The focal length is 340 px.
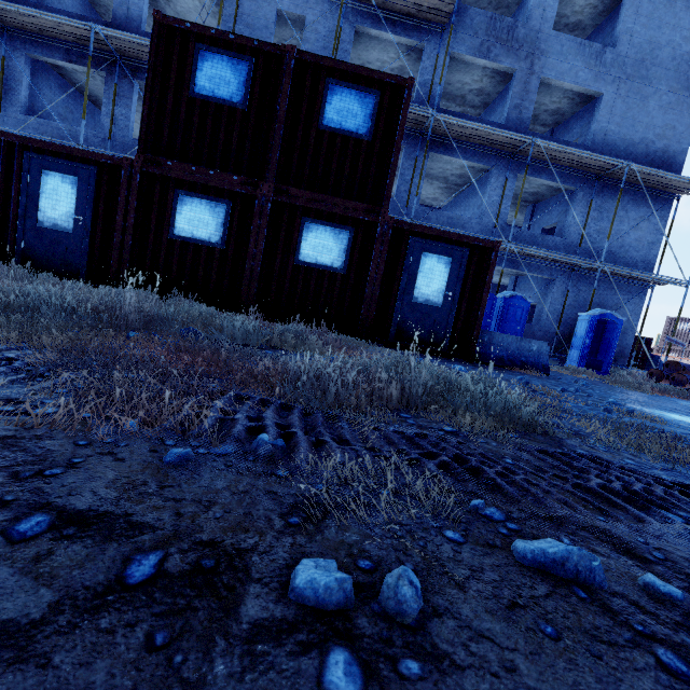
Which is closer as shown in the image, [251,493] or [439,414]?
[251,493]

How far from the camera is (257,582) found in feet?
2.64

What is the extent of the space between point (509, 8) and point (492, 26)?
14.5 feet

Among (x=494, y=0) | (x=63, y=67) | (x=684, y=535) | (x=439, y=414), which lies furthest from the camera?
(x=494, y=0)

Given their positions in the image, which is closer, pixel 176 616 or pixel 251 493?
pixel 176 616

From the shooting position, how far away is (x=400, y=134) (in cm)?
676

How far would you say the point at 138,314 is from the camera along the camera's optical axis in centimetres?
352

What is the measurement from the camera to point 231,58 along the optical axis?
6.46 metres

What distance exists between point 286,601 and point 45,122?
19.4 m

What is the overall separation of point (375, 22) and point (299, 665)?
1892 centimetres

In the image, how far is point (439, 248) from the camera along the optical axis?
717 cm

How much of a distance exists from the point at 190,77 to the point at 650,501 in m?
8.68

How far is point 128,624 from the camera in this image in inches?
25.7

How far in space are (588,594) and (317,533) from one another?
79 centimetres

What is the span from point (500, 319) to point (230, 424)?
42.4 feet

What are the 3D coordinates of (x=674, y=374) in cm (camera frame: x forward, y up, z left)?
(1153, -99, -1101)

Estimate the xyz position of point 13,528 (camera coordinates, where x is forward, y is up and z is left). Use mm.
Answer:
(821, -438, 789)

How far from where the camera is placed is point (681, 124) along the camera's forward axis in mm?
15234

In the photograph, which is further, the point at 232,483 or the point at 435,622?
the point at 232,483

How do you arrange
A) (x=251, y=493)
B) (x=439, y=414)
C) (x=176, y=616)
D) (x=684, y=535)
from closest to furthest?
1. (x=176, y=616)
2. (x=251, y=493)
3. (x=684, y=535)
4. (x=439, y=414)

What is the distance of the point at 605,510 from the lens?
4.97 ft

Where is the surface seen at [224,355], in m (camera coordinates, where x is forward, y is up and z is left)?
(2.95, -0.09, 1.03)

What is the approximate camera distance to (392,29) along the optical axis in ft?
45.6
